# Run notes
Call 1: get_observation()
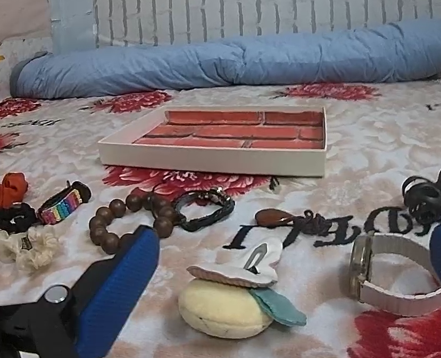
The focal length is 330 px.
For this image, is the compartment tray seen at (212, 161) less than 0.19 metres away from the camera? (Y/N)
N
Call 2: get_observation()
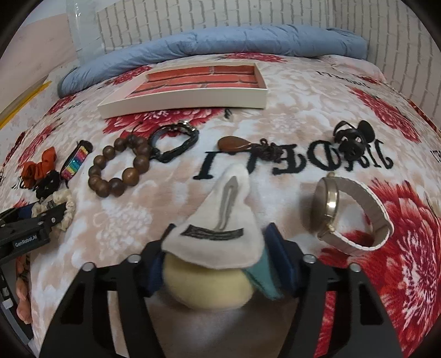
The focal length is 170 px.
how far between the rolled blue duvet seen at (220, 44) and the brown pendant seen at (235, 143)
0.751 metres
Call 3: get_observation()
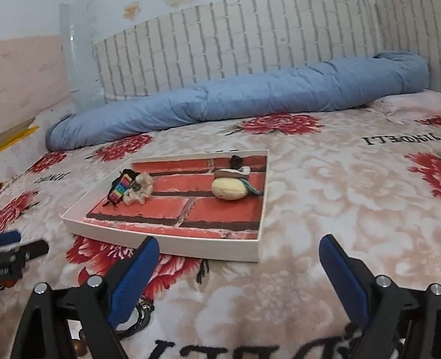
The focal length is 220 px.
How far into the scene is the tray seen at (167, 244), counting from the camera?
0.238 metres
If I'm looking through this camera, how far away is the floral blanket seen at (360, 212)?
0.235 metres
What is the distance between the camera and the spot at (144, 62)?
1.134 metres
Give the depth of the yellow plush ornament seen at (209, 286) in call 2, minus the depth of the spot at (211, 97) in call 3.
-0.729 metres
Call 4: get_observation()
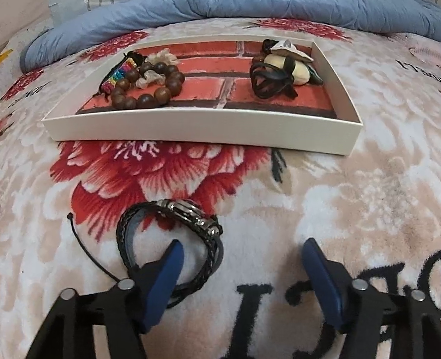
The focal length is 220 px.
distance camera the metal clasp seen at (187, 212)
0.123 metres
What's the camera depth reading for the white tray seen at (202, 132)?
0.170 metres
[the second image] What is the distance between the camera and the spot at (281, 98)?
0.272 metres
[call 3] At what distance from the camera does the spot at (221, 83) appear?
0.856 metres
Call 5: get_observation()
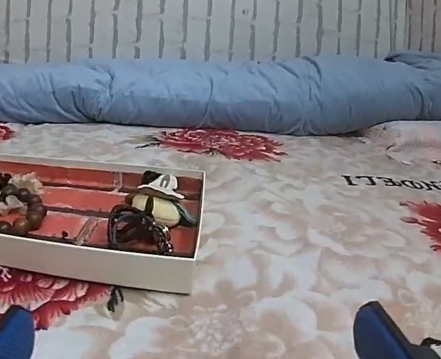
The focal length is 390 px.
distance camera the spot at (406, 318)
0.287 metres
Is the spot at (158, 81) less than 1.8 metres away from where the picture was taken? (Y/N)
Y
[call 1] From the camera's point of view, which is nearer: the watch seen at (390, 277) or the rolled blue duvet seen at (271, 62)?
The watch
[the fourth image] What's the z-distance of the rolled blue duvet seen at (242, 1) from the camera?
0.527 metres
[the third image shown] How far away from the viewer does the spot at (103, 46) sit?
1.084 metres
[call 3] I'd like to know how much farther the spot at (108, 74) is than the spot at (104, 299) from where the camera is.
1.115 metres
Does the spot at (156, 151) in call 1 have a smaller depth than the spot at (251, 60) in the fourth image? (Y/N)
N
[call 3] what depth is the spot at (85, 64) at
1.141 metres
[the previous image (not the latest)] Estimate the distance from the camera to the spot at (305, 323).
0.089 metres
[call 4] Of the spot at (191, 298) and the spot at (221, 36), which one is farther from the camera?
The spot at (221, 36)
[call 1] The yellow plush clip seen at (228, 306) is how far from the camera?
0.167 metres
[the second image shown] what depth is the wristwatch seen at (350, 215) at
0.116 metres
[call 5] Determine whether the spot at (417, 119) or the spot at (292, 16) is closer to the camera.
The spot at (417, 119)
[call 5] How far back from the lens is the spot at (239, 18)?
1.286 metres
